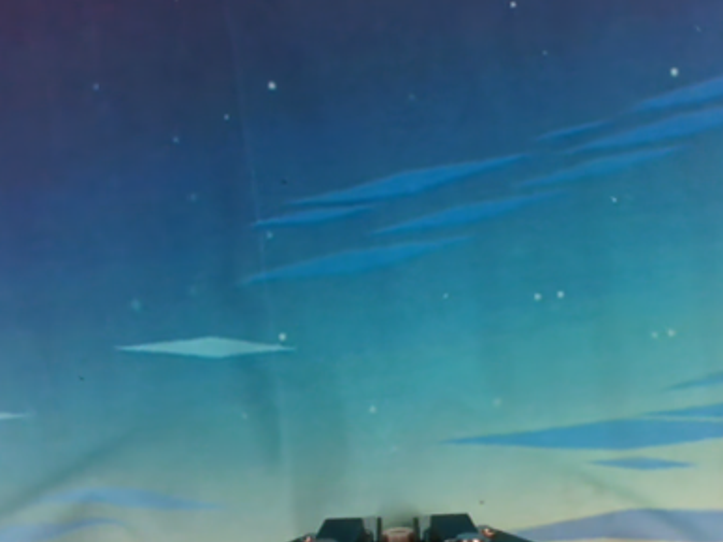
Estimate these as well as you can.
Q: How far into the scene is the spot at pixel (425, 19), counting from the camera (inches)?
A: Roughly 12.2 in from the viewpoint.
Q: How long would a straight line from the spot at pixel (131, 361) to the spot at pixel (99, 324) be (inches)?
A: I get 0.7 in.
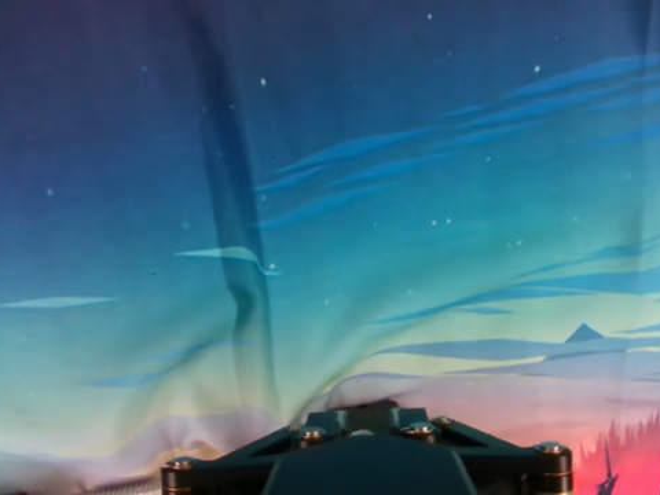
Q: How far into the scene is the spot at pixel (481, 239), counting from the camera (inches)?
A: Roughly 14.0 in from the viewpoint.
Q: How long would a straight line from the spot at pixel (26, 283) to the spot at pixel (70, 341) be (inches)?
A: I get 1.5 in.
